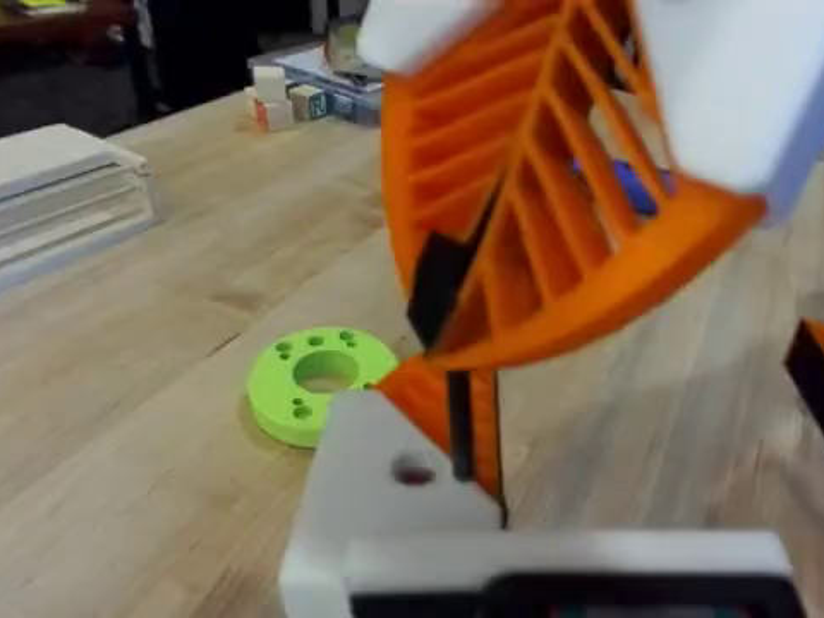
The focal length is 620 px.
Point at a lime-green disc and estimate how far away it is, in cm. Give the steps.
Pixel: (323, 361)
Edges: (260, 427), (358, 331)
Apparent size = sqrt((358 - 260)^2 + (427 - 331)^2) = 137 px
Real size: about 8.6 cm
Distance = focal length * real size / apparent size = 620 * 8.6 / 137 = 38.9 cm
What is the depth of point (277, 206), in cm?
55.3
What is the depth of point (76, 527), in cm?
29.7
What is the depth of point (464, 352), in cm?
13.0
